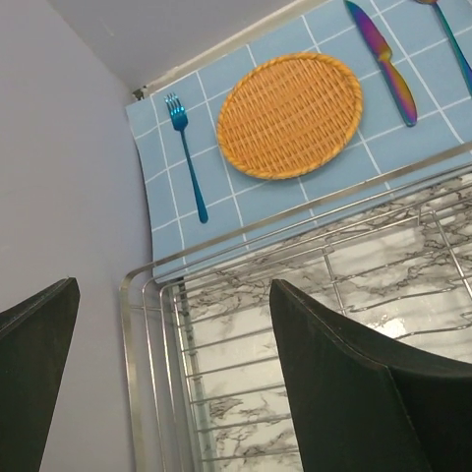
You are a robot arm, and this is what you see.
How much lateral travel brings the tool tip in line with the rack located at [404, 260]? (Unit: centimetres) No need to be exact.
From here, 22 centimetres right.

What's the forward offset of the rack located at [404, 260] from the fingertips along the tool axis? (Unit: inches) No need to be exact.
Approximately 6 inches.

